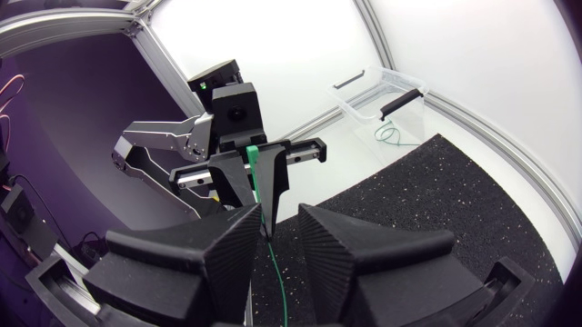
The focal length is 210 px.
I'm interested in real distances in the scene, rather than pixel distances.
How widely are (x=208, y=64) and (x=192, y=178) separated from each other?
1.985ft

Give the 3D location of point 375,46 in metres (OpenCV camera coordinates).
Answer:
(0.360, -0.415, 0.669)

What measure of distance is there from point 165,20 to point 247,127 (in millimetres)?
679

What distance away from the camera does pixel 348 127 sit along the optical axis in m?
0.71

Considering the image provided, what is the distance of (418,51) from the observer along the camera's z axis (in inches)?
19.10

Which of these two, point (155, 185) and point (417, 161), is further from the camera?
point (417, 161)

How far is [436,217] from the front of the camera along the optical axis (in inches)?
11.93

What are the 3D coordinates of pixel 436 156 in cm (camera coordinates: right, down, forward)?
(36.9, 0.8, 39.8)

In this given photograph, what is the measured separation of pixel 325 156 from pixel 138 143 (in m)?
0.36

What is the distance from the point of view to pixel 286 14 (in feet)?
1.95

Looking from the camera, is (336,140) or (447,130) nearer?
(447,130)

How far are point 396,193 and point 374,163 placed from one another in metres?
0.13

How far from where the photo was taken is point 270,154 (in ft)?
0.59

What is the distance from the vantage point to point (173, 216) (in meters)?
1.48

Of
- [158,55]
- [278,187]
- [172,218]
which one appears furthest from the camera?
[172,218]

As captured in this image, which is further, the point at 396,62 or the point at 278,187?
the point at 396,62

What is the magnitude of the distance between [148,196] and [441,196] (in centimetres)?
171.7

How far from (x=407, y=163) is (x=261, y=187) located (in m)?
0.42

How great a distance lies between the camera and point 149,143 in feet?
1.10

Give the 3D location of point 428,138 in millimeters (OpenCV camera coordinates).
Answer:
(401, -40, 464)

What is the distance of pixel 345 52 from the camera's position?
0.68 metres

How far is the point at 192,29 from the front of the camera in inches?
22.80

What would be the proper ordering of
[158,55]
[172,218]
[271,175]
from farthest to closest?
[172,218] → [158,55] → [271,175]
